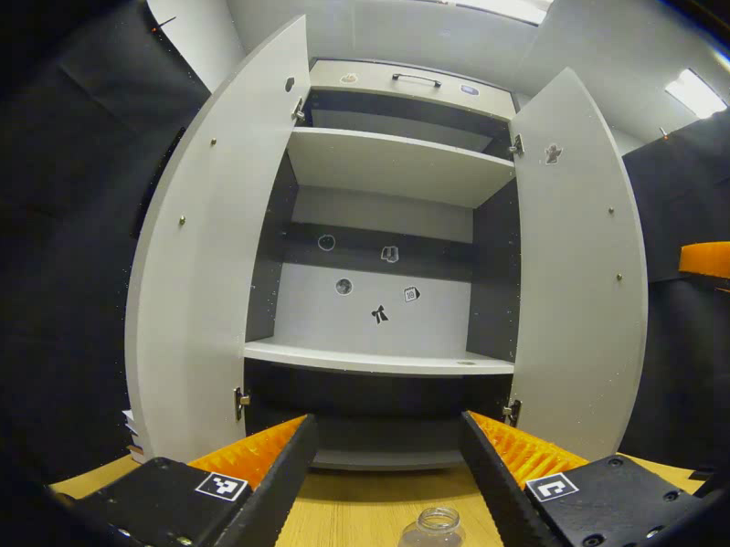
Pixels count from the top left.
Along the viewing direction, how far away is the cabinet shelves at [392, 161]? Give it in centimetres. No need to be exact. 55 centimetres
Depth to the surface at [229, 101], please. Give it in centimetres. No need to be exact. 21 centimetres
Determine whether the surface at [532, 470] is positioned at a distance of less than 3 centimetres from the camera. no
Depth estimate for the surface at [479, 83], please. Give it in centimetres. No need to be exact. 54 centimetres
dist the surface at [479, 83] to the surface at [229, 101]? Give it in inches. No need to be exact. 24 inches
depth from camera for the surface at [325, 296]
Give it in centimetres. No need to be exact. 66 centimetres
